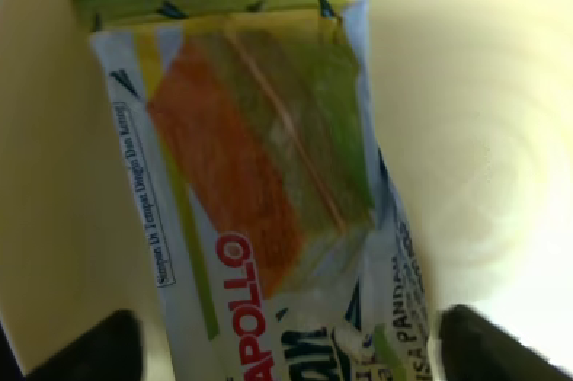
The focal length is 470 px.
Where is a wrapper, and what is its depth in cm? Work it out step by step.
Location: (231, 41)
Endpoints: (143, 222), (387, 174)
Apparent span = √((387 - 143)² + (222 - 174)²) = 249 px
Real span ≈ 4.7 cm
Depth = focal length · real span / apparent span = 470 · 4.7 / 249 = 8.9 cm
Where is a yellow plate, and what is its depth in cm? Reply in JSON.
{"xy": [559, 18], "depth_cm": 9.3}
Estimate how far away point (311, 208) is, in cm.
8.7
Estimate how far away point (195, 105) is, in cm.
8.7
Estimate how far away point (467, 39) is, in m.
0.095
